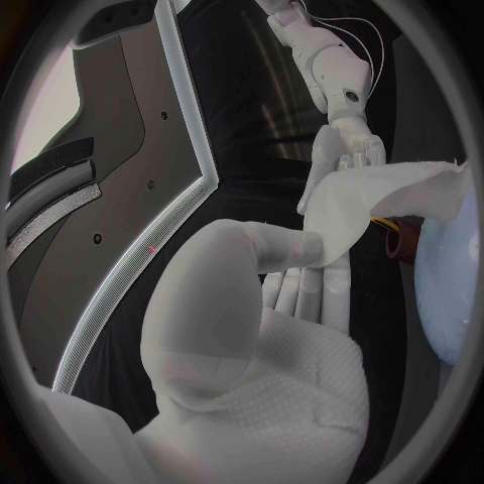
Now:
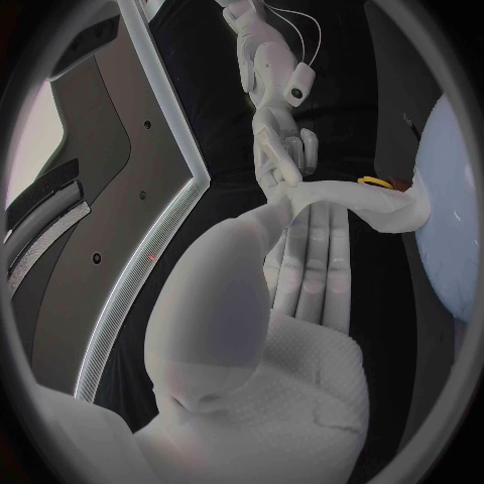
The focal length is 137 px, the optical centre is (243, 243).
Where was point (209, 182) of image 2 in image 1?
[217, 183]
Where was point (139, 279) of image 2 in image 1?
[137, 267]
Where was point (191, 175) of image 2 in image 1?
[200, 174]
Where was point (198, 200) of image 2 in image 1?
[204, 199]
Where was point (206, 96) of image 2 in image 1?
[224, 99]
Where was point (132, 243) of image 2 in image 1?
[135, 230]
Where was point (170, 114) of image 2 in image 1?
[187, 110]
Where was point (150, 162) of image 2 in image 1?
[162, 154]
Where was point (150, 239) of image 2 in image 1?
[153, 229]
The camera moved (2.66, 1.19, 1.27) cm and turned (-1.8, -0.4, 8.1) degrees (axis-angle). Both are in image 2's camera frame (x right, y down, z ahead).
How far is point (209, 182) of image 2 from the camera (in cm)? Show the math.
Same point in image 1: (217, 183)
Lens distortion: too large to triangulate
Estimated depth ≈ 166.8 cm
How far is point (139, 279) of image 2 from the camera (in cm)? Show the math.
Same point in image 1: (137, 267)
Lens distortion: too large to triangulate
Estimated depth ≈ 108.3 cm
